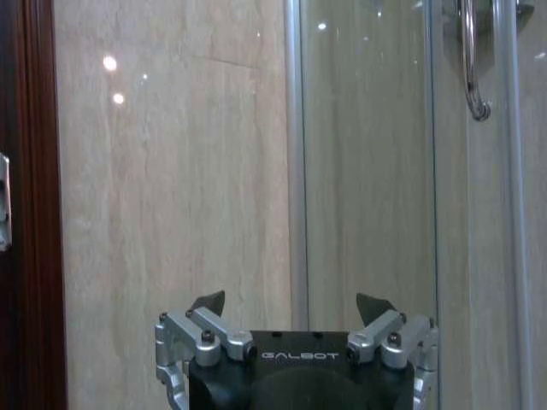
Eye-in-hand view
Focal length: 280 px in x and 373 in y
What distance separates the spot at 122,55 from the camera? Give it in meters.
~0.525 m
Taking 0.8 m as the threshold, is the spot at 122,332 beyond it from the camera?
No
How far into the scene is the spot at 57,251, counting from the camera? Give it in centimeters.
~50.6 cm
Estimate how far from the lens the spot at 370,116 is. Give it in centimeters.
~58.8 cm
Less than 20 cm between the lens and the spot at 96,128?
No
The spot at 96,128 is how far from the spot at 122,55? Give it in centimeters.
~11.4 cm
